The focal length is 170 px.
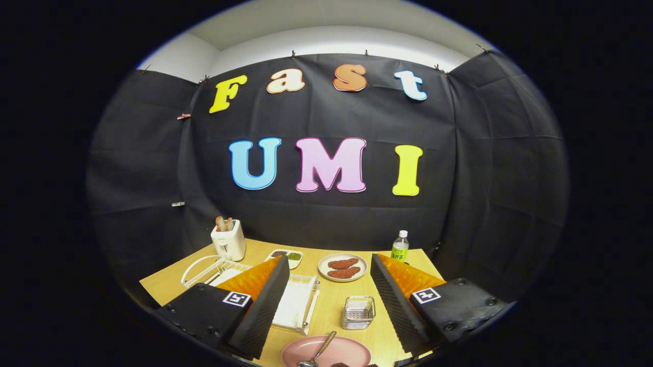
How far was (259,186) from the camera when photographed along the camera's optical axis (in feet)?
2.706

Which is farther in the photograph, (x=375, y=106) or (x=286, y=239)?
(x=286, y=239)

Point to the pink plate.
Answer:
(347, 352)

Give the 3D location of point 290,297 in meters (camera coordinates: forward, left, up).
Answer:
(0.417, 0.127, -0.392)

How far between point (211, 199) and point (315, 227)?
69.2 cm

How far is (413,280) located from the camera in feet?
0.281

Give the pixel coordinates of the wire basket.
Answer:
(359, 312)

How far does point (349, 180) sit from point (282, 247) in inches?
20.16

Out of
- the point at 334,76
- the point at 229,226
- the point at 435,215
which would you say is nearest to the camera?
the point at 229,226

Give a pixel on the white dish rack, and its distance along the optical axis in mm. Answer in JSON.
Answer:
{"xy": [295, 306], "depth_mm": 375}

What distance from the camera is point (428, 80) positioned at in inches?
27.77

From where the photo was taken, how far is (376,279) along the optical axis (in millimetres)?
117

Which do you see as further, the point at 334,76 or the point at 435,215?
the point at 435,215

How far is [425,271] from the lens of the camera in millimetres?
519

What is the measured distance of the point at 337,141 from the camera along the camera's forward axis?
78.3 centimetres

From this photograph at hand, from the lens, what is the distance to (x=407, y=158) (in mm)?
791

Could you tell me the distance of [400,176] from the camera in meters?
0.804

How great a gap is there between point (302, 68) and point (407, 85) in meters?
0.632

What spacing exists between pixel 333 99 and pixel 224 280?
1066 mm

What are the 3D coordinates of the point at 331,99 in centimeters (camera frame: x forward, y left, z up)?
(75.1, -0.8, 54.2)

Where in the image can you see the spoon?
(319,353)

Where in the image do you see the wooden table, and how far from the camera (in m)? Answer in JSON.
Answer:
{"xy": [336, 306], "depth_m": 0.390}
